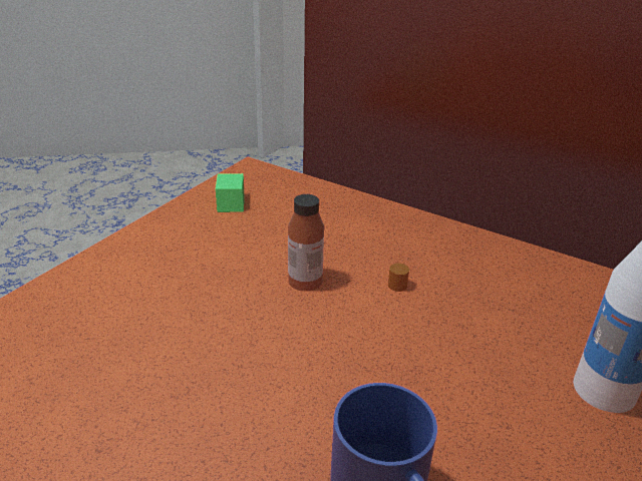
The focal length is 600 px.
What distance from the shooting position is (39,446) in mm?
537

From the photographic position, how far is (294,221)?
697 mm

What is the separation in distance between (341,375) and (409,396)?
13.3 cm

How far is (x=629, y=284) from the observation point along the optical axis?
1.727 feet

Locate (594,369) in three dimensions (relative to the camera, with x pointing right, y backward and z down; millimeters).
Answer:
(264, -582, 125)

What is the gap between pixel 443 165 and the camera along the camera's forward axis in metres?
1.086

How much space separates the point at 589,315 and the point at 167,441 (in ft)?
1.643

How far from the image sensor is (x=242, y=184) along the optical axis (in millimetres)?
883

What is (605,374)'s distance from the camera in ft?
1.881

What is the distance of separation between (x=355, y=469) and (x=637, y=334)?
0.284 m

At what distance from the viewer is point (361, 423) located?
52.7cm

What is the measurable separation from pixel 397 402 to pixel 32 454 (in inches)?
12.99

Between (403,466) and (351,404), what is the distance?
77mm

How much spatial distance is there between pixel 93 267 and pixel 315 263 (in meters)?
0.294

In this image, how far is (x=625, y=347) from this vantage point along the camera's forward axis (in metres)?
0.549

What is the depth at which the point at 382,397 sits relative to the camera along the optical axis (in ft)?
1.682

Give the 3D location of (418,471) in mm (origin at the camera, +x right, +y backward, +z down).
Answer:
(74, -455, 176)

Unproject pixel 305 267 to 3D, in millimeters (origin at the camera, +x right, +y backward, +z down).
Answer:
(-19, -718, 32)
